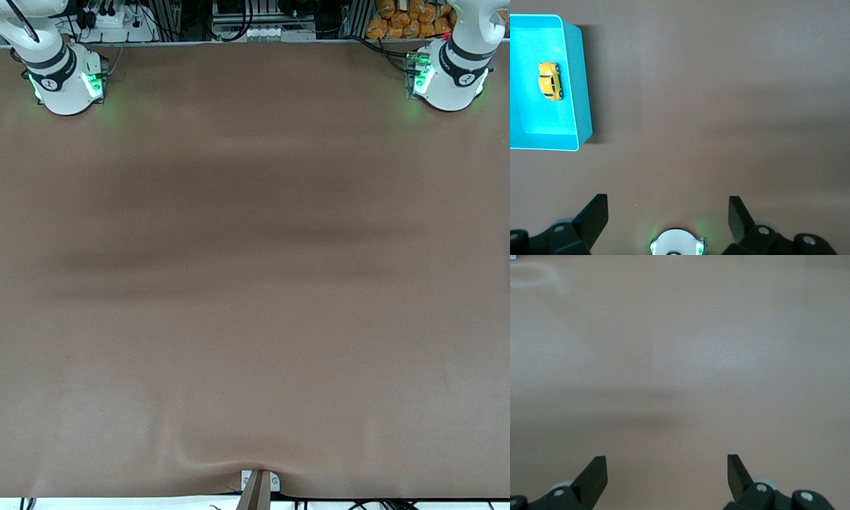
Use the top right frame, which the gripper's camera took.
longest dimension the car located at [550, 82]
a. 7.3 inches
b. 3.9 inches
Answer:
b.
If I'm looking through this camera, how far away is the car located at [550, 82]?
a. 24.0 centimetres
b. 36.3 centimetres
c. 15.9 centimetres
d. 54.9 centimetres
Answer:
d.
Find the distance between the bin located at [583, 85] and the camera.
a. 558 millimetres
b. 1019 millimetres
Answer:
a.
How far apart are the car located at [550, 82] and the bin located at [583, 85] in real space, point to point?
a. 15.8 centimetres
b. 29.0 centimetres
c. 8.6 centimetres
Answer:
c.
